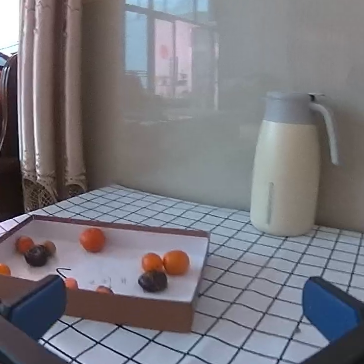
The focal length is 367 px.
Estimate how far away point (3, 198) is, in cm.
104.4
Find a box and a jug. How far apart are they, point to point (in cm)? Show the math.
Box: pixel (146, 313), depth ≈ 41.7 cm
Jug: pixel (286, 166), depth ≈ 65.8 cm
Offset in the image plane ≈ 30.0 cm
Depth offset = 65.8 - 41.7 = 24.1 cm
Distance = sqrt(offset in the image plane^2 + depth offset^2) = sqrt(30.0^2 + 24.1^2) = 38.5 cm
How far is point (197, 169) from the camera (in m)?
0.89
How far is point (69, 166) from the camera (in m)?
1.00
